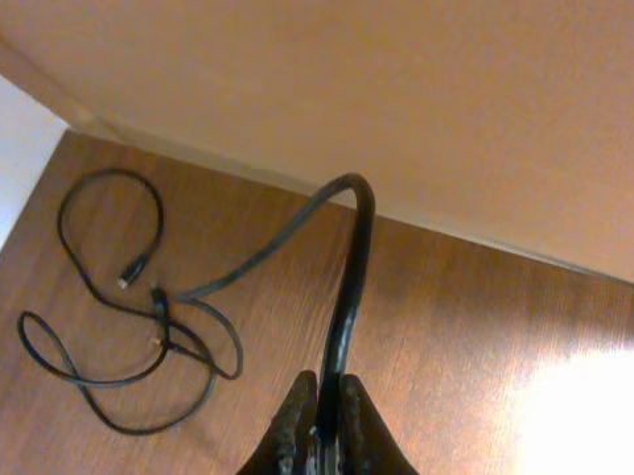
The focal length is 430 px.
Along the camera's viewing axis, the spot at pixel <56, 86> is 51.7 cm out.
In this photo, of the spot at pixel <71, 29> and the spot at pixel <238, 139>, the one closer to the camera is the spot at pixel <71, 29>.
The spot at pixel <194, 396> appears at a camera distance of 46.1 cm.
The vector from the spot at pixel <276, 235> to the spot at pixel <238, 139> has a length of 11.7 cm.
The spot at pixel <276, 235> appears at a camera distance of 49.8 cm.
